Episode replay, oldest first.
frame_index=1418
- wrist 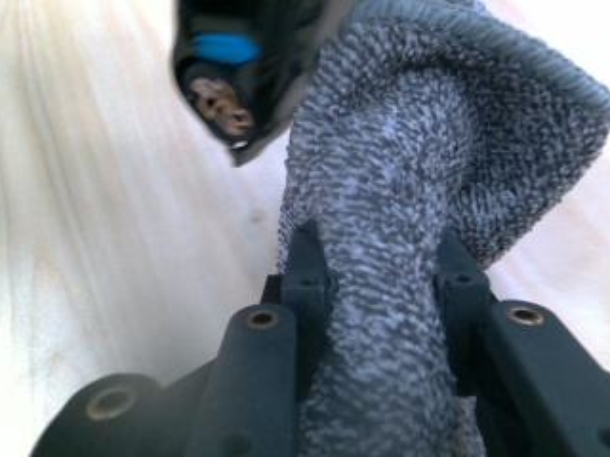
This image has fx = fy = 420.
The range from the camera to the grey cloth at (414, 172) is 8.4 centimeters.
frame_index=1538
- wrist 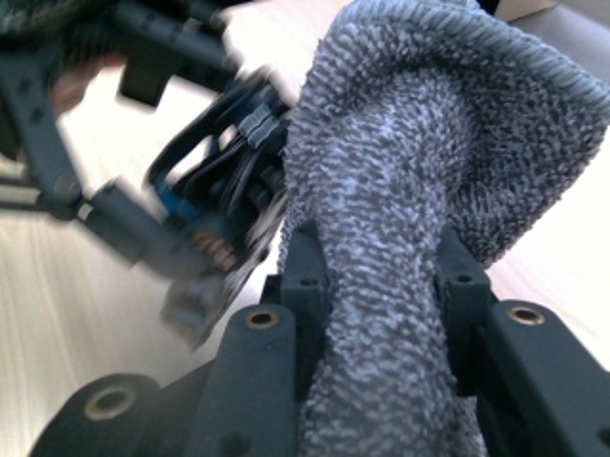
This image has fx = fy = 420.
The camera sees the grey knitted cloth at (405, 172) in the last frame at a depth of 8.3 centimeters.
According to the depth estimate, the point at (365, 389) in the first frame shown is 6.7 centimeters from the camera.
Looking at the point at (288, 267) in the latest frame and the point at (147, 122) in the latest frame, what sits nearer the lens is the point at (288, 267) in the latest frame.
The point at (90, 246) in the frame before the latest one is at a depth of 16.3 centimeters.
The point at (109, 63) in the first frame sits 21.3 centimeters from the camera.
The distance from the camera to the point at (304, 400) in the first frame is 7.0 centimeters.
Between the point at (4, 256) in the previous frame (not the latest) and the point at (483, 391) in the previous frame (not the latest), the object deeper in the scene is the point at (4, 256) in the previous frame (not the latest).
